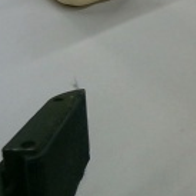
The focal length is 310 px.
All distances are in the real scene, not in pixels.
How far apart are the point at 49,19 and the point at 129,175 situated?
0.158m

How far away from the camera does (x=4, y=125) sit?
20.1cm

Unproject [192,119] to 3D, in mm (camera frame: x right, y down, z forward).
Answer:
(64, 15, 203)

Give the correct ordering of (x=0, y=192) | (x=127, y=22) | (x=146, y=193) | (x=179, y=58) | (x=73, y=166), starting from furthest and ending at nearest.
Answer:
(x=127, y=22)
(x=179, y=58)
(x=146, y=193)
(x=73, y=166)
(x=0, y=192)

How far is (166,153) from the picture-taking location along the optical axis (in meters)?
0.186

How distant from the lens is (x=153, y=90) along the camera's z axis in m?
0.220

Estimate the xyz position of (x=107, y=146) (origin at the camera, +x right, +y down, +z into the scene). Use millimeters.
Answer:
(7, 29, 190)

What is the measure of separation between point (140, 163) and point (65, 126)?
0.108m

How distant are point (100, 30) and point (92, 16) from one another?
0.021 meters

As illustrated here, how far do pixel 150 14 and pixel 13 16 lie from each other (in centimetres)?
11.8

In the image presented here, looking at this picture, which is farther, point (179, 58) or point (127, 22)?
point (127, 22)

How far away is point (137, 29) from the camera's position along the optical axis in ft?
0.880

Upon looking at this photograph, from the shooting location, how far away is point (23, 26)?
0.267 metres

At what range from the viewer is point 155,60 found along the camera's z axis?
0.241 metres

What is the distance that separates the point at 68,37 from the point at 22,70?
48 millimetres

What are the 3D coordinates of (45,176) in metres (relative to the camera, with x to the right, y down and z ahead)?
(-0.011, 0.017, 0.072)

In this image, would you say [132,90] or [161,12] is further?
[161,12]

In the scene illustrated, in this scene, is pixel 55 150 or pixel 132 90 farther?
pixel 132 90

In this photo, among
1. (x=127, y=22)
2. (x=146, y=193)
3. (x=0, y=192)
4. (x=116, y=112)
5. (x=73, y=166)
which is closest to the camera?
(x=0, y=192)

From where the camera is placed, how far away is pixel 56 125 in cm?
8.2

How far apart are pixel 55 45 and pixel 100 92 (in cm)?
6.1

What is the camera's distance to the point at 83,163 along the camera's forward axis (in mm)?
98

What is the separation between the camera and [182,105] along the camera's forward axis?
21.1 cm
